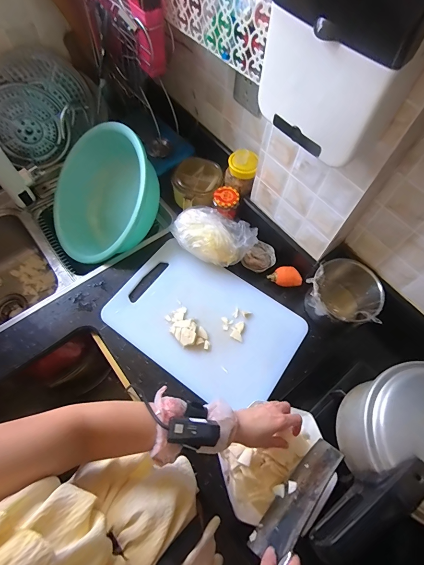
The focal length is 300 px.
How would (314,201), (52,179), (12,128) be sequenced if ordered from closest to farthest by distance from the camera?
1. (314,201)
2. (12,128)
3. (52,179)

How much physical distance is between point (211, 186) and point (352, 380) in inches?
23.65

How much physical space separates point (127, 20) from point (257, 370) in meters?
0.775

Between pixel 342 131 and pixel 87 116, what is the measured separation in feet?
2.626

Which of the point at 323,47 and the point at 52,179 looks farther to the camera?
the point at 52,179

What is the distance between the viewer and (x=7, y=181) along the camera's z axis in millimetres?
811

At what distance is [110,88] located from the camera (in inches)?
31.49

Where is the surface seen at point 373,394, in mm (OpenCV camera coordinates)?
(250, 174, 466)

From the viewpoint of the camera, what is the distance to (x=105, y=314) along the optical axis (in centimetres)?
73.3

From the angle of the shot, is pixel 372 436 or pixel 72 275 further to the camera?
pixel 72 275

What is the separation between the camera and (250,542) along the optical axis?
47.6 centimetres

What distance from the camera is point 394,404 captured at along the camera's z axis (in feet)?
1.490

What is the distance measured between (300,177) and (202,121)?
0.401 m

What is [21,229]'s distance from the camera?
956mm

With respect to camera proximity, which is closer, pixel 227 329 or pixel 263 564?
pixel 263 564

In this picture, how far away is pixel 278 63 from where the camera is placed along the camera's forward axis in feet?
1.363

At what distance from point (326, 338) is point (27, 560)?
2.244 feet

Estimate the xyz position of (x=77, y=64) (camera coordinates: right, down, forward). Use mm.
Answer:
(-383, -620, 859)

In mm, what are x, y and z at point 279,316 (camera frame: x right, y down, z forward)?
(167, 83, 742)

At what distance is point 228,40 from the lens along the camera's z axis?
0.534 m

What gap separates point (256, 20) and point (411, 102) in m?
0.268

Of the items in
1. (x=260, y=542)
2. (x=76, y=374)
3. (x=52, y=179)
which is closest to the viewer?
(x=260, y=542)

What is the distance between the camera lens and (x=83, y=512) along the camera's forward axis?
0.970ft
